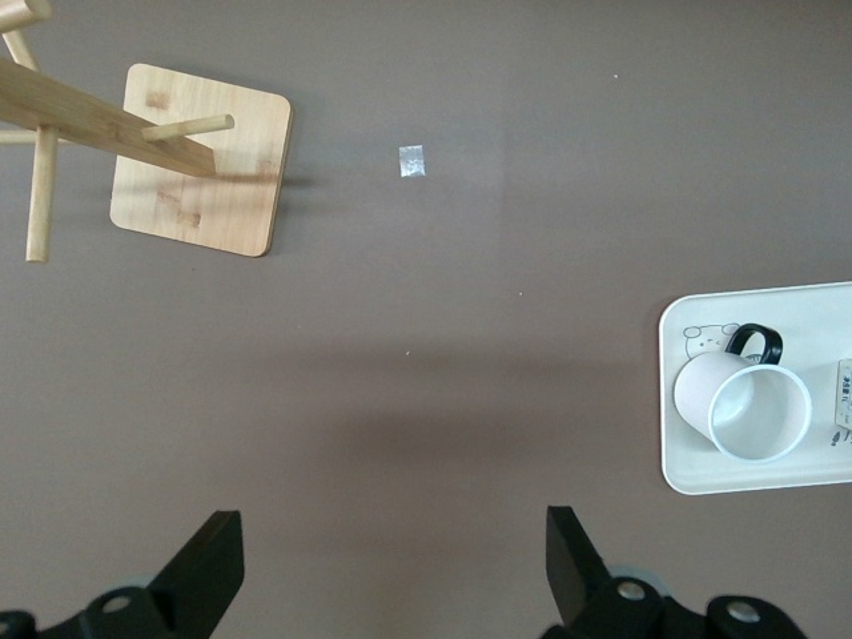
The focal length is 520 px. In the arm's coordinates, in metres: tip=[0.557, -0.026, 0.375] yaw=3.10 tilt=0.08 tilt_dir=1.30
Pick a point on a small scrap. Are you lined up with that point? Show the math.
Small scrap: pixel (414, 163)
Going straight down, the gripper lands at: (427, 325)
Error right in the picture ≈ -0.010 m
Error up in the picture ≈ 0.163 m
Picture right, in the arm's axes = (cos(yaw), sin(yaw)) = (cos(3.10), sin(3.10)) = (-0.999, 0.042)
Picture up, in the arm's axes = (-sin(yaw), cos(yaw)) = (-0.042, -0.999)
Move = error right × picture right + error up × picture up = -0.010 × (-0.999, 0.042) + 0.163 × (-0.042, -0.999) = (0.003, -0.163) m
Goal = tip + move = (0.557, -0.026) + (0.003, -0.163) = (0.560, -0.189) m
Length of the move = √(0.003² + (-0.163)²) = 0.163 m
Lined up (within 0.02 m)? 0.163 ≥ 0.02, so no
